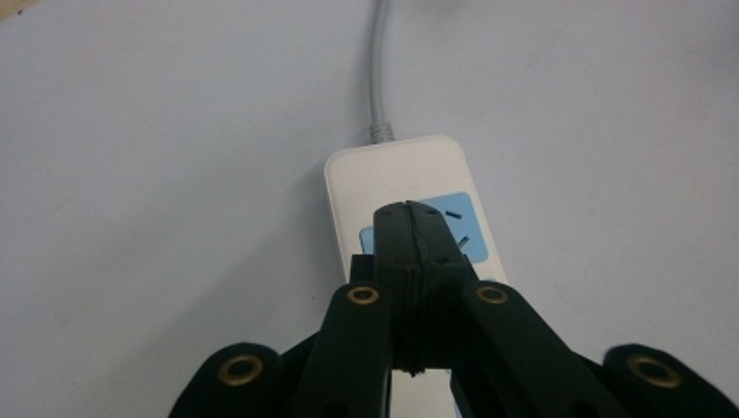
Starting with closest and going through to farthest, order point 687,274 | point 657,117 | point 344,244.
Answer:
point 344,244 → point 687,274 → point 657,117

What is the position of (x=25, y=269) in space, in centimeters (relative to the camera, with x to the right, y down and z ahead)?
(-16.4, 2.9, 17.9)

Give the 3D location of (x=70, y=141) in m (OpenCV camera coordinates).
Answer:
(-0.161, -0.036, 0.202)

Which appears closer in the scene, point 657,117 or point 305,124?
point 305,124

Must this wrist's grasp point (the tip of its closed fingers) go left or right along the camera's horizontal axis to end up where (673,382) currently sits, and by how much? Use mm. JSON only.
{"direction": "right", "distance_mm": 33}

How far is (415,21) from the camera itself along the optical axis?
0.821ft

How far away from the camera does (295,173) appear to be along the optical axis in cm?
20.7

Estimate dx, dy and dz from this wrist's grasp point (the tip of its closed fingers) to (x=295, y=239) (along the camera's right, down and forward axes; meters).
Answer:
(-0.048, 0.009, 0.082)

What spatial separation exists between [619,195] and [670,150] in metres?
0.05

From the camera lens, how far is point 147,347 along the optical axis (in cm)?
17.2

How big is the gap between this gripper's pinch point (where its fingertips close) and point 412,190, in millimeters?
68

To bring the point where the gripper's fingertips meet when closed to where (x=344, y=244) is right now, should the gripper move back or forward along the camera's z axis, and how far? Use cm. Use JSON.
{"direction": "forward", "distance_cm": 5.6}

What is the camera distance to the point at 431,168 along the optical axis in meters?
0.18

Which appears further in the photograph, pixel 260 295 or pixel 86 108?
pixel 86 108

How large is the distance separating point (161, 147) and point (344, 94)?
107mm

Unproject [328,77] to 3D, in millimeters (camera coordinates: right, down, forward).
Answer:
(-24, -80, 229)

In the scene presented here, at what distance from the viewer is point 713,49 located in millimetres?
263

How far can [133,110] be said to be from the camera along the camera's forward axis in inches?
8.34

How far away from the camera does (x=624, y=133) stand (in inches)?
9.21

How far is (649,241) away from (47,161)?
1.086 ft

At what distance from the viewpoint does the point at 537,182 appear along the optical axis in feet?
0.71

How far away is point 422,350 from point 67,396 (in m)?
0.17

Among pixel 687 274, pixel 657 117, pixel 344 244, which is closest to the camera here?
pixel 344 244

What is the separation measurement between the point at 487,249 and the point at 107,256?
0.18m

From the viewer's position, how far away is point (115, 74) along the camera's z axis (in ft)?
0.72

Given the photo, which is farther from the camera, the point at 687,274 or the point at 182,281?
the point at 687,274

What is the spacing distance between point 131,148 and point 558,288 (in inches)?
9.49
